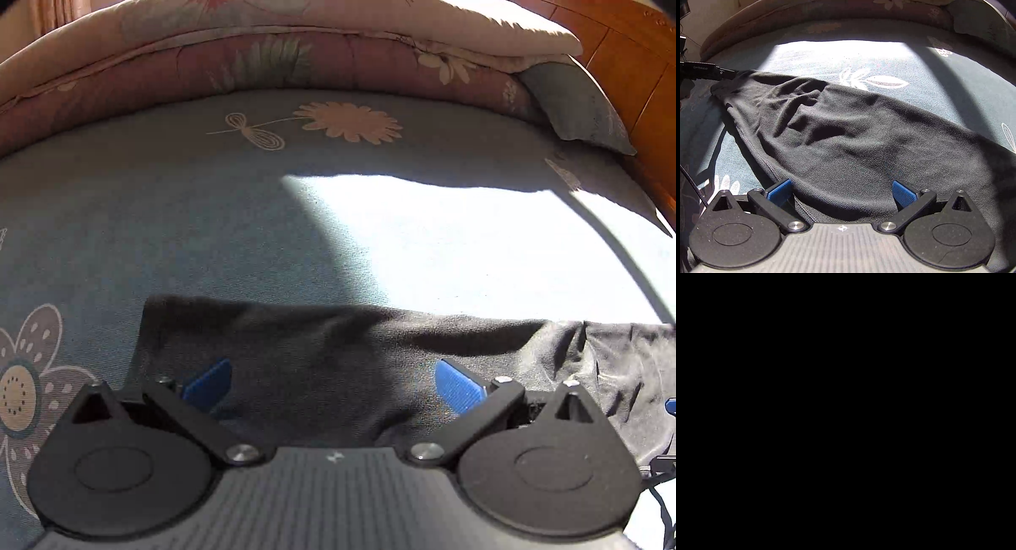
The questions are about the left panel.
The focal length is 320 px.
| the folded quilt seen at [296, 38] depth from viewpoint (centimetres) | 35.4 |
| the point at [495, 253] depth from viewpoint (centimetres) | 24.0 |
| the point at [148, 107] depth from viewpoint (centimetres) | 34.8 |
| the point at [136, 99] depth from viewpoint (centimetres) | 31.8 |
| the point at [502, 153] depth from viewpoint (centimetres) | 37.0 |
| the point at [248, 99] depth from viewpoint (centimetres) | 37.4 |
